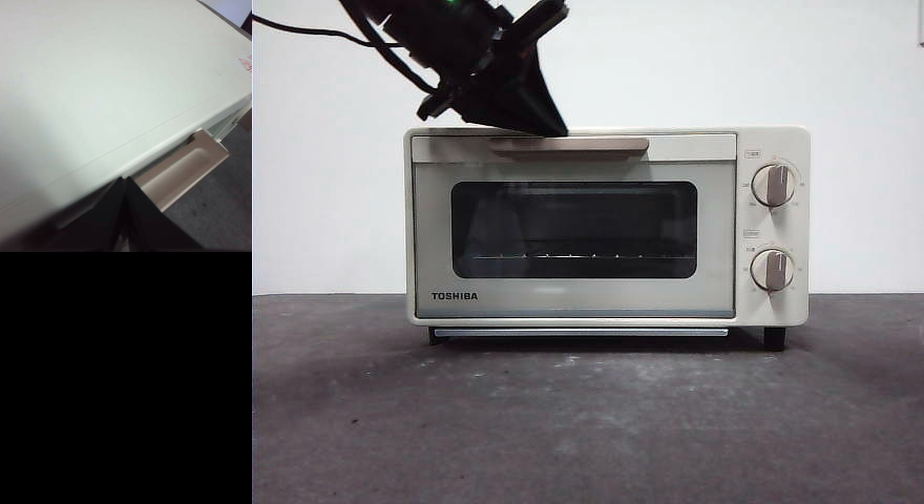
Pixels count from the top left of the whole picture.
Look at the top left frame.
### How much farther forward along the approach axis is the handle at (184, 168) than the fingertips?
Roughly 0.024 m

### Hey, is the hand aimed at the handle at (184, 168) to within about 0.01 m?
No

